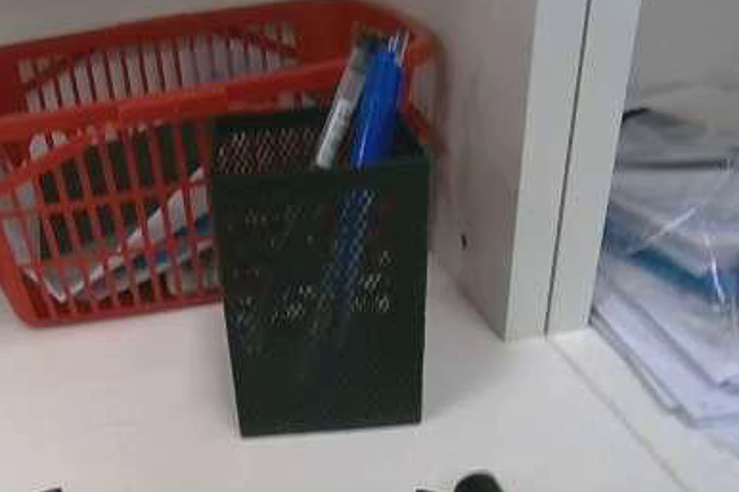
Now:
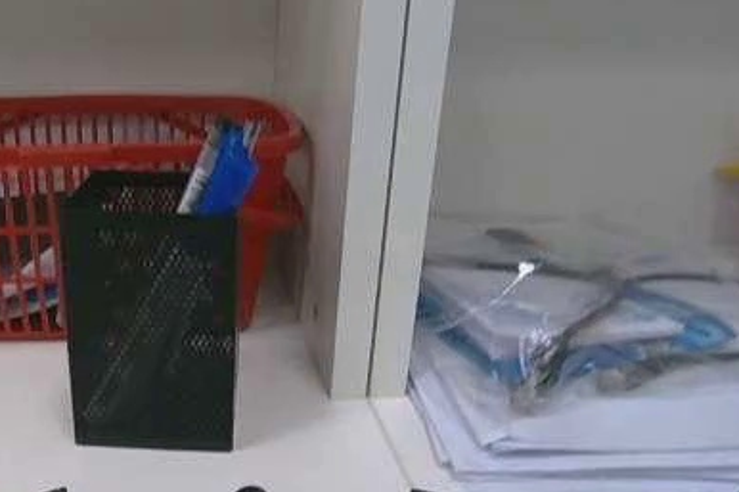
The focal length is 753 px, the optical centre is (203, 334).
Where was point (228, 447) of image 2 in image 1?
[416, 420]
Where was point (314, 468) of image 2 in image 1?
[520, 431]
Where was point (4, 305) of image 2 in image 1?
[110, 279]
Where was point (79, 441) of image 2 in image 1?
[245, 435]
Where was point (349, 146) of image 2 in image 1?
[529, 47]
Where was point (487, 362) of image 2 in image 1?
[686, 279]
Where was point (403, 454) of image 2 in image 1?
[619, 404]
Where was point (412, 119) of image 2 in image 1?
[607, 2]
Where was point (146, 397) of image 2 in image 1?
[319, 377]
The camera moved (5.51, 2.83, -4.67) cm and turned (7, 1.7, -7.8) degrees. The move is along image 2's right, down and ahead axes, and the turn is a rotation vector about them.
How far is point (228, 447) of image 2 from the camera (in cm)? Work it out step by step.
In image 1: (416, 420)
Lens distortion: small
With the camera's turn undone = (416, 420) rotated by (-7, -1.7, 7.8) degrees = (377, 541)
Parallax in x = 377 - 228 = 149 px
Pixels from centre = 377 - 203 = 174 px
Depth = (focal length × move right - pixels from centre × move ahead) / parallax = (753 × 5.51 - 174 × (-4.67)) / 149 = (4149.03 - (-812.58)) / 149 = 4961.61 / 149 = 33.3 cm
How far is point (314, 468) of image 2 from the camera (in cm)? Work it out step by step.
In image 1: (520, 431)
Lens distortion: small
With the camera's turn undone = (520, 431) rotated by (-7, -1.7, 7.8) degrees = (480, 566)
Parallax in x = 480 - 314 = 166 px
Pixels from centre = 480 - 203 = 277 px
Depth = (focal length × move right - pixels from centre × move ahead) / parallax = (753 × 5.51 - 277 × (-4.67)) / 166 = (4149.03 - (-1293.59)) / 166 = 5442.62 / 166 = 32.8 cm
